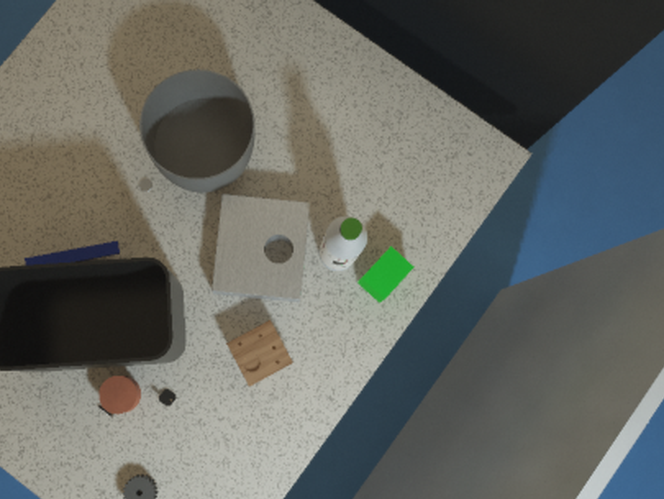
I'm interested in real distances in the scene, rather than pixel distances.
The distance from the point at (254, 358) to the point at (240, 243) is 18.5 centimeters.
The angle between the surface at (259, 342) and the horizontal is 1°.
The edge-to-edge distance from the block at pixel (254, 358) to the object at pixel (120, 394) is 15.8 centimeters.
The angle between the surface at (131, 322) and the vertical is 90°.
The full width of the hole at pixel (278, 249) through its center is 4.8 centimeters.
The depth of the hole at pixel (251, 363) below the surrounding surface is 0.4 centimeters.
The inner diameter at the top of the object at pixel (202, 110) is 17.5 centimeters.
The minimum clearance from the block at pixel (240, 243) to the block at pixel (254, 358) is 3.7 centimeters.
